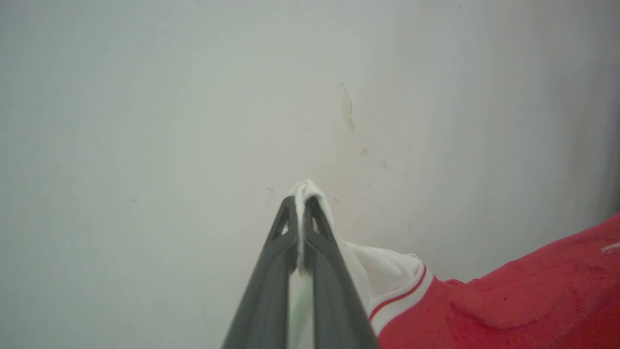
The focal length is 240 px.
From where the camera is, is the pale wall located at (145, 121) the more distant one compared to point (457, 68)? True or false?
false
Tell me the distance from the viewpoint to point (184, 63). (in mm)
about 392 mm
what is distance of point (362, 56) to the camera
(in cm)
about 46 cm
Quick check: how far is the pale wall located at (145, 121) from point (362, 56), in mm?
about 395 mm
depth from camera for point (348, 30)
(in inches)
about 18 in
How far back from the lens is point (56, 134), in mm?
about 321 mm
